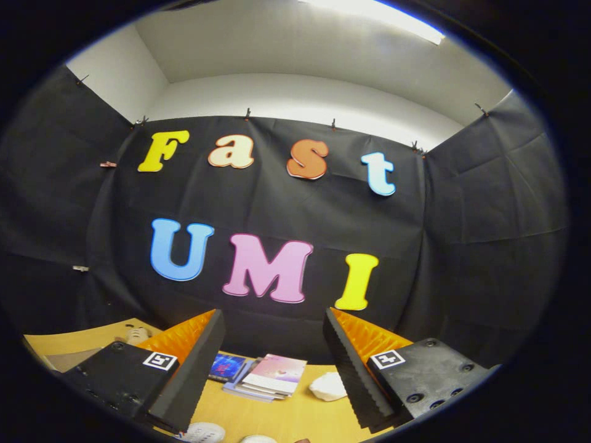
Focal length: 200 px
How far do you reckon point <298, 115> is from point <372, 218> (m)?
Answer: ~0.895 m
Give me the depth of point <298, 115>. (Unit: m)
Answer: ~1.172 m
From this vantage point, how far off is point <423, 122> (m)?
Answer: ~1.266 m
